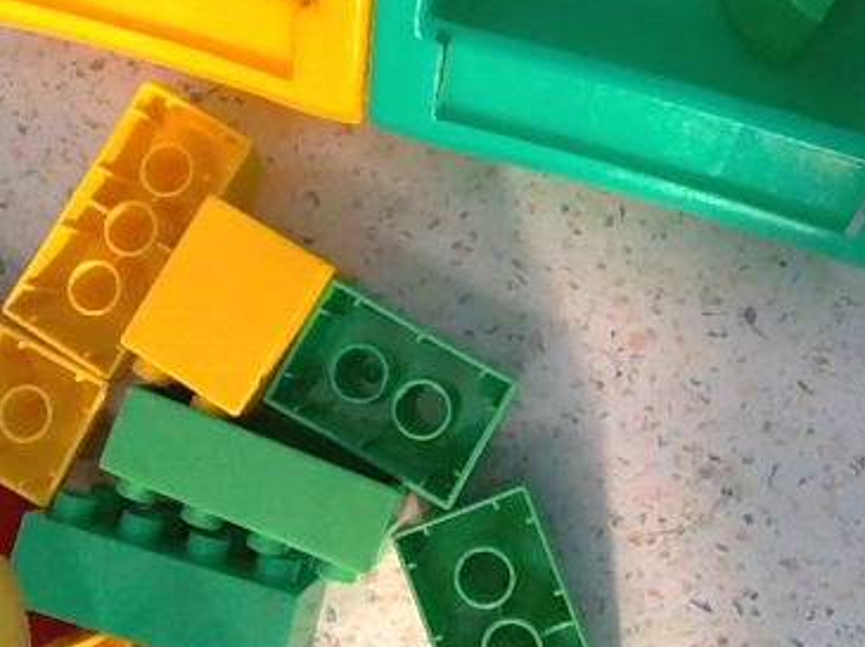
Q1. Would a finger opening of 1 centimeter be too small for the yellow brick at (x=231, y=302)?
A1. yes

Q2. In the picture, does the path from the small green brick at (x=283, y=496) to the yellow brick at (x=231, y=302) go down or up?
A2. up

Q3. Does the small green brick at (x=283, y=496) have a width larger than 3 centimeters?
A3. no

